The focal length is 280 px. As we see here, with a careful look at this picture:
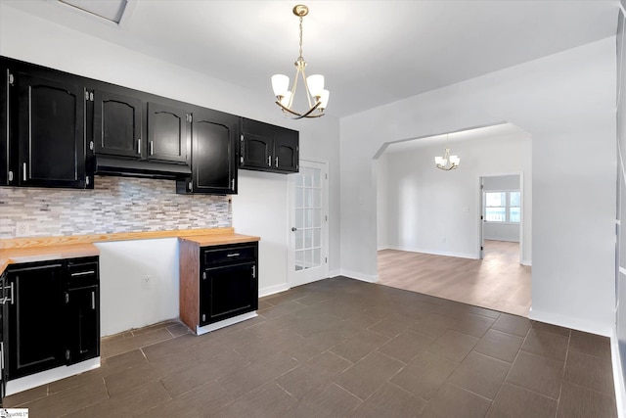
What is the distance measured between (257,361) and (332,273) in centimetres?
291

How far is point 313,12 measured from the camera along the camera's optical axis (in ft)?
7.75

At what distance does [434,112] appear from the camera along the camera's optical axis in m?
4.04

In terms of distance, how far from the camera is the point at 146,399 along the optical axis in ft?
6.29

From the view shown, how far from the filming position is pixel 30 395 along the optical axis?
1962mm

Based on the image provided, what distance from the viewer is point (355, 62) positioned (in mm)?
3211

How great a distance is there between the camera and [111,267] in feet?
9.41

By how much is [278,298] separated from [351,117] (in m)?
3.32

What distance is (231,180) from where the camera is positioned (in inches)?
134

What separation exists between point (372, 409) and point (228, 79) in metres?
3.79

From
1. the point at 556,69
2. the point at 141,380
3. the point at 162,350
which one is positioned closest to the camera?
the point at 141,380

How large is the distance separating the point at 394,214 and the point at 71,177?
7.63 meters

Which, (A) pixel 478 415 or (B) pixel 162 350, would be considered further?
(B) pixel 162 350

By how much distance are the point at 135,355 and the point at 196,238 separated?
1.21 m

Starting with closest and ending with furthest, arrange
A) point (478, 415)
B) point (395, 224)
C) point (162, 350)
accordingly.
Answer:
point (478, 415) < point (162, 350) < point (395, 224)

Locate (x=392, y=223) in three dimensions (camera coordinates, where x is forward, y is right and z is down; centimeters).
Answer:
(859, 240, 44)

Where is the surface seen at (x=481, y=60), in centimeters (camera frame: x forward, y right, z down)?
(319, 189, -166)

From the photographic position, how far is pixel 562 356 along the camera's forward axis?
8.02 ft

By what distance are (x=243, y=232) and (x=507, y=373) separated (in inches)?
123

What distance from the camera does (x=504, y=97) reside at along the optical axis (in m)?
3.45

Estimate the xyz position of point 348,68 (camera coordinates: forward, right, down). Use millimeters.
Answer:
(3352, 420, -1657)

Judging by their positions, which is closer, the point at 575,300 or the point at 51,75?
the point at 51,75
